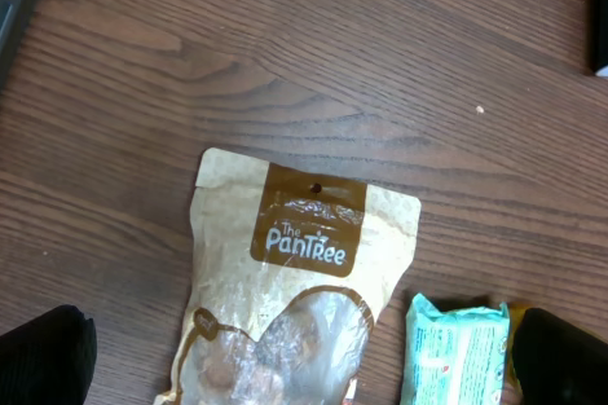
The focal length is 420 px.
Estimate the distance between the fingertips and the packet at (458, 339). Use a full sentence.

From the fingertips, the distance to the packet at (458, 339) comes to 23.8 centimeters.

What's the remaining forward stroke to the Pantree pouch at (305, 236)? Use a full sentence.

The forward distance from the fingertips along the tool axis to the Pantree pouch at (305, 236) is 15.7 centimeters.

Could you work out how far sideways the hand has to go to line up with the Pantree pouch at (305, 236)? Use a full sentence.

To line the gripper up with the Pantree pouch at (305, 236), it needs to move 1.0 centimeters right.

